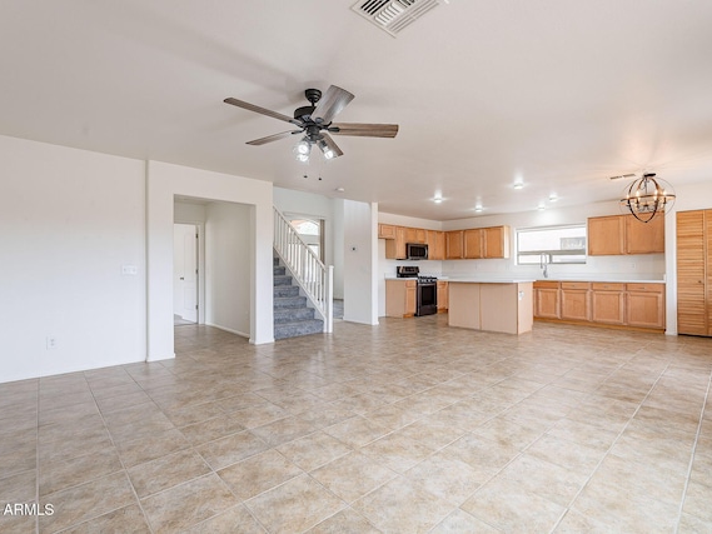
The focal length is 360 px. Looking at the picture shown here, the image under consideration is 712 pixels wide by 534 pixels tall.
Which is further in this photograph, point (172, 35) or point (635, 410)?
point (635, 410)

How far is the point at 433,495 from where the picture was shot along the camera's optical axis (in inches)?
72.5

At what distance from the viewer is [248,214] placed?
6.00 meters

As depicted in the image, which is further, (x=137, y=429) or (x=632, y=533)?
(x=137, y=429)

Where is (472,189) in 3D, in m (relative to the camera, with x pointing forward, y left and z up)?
(6.07, -2.01, 1.34)

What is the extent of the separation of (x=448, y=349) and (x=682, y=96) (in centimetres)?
366

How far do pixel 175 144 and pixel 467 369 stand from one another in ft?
13.6

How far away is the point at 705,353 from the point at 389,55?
5771 mm

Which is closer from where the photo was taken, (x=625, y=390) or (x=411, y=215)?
(x=625, y=390)

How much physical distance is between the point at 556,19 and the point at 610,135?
2237mm

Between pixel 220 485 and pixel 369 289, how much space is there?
553 cm

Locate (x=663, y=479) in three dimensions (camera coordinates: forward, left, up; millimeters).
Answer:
(1957, -1729, -1194)

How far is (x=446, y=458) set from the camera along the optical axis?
2.20 metres

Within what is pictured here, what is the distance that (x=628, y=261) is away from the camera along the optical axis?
23.0 ft

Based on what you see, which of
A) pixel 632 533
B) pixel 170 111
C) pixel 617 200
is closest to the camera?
pixel 632 533

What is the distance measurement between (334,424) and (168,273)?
3.28 metres

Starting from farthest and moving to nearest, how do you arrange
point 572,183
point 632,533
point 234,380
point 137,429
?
point 572,183
point 234,380
point 137,429
point 632,533

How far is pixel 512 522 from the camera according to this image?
5.39 ft

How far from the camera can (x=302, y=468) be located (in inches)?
83.3

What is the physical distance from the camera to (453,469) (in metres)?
2.08

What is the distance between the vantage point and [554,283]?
24.2 feet

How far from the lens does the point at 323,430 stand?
260cm

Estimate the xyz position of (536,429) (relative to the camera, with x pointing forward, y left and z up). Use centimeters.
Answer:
(257, -132, -119)
